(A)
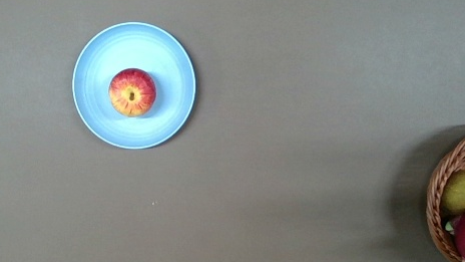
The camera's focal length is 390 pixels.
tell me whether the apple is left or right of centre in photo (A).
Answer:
left
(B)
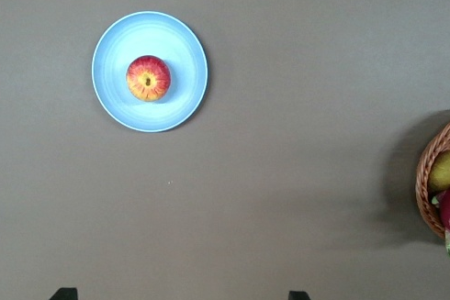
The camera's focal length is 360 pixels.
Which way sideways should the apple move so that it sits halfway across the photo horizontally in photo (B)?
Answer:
right
